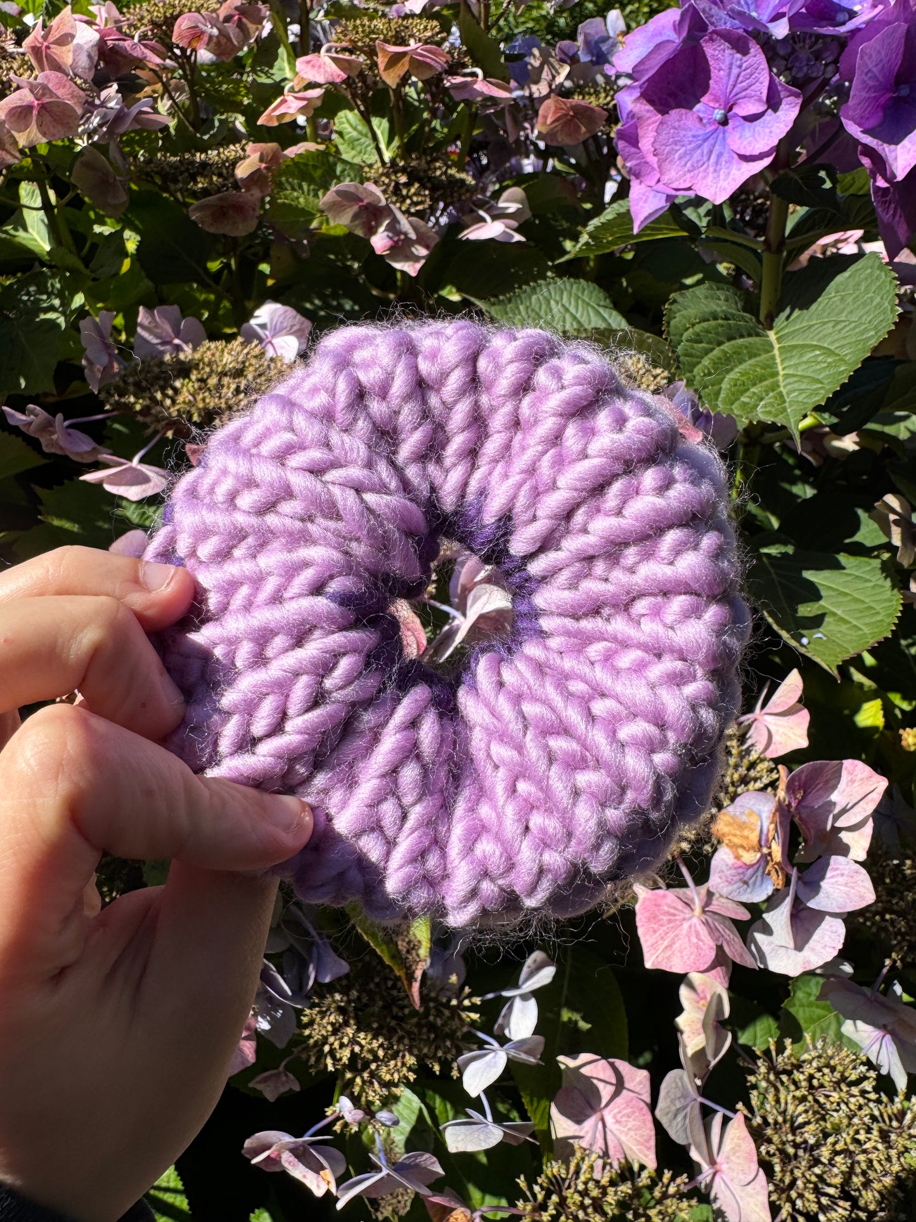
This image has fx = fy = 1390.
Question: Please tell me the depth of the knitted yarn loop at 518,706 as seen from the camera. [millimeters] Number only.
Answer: 300

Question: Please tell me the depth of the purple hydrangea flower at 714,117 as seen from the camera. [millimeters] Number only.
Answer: 369

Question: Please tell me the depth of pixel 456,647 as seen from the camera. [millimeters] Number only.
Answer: 320

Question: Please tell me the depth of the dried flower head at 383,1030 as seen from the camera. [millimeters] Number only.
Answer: 381

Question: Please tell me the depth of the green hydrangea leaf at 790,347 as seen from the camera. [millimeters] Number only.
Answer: 392

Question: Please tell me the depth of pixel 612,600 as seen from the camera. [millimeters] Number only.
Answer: 303

